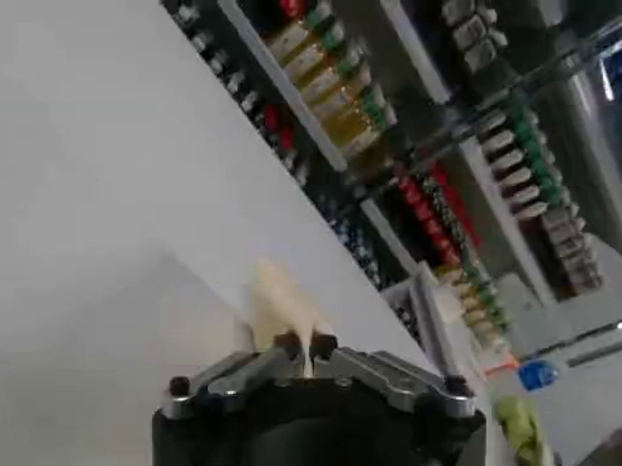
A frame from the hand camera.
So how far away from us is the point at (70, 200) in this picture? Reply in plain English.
Close to 202 millimeters.
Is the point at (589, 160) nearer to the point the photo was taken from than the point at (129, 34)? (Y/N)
N
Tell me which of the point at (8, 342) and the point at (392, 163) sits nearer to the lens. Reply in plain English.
The point at (8, 342) is the nearer one.
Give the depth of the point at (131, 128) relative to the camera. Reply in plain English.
Roughly 280 millimeters.
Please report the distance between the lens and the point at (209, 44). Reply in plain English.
1258 millimeters.
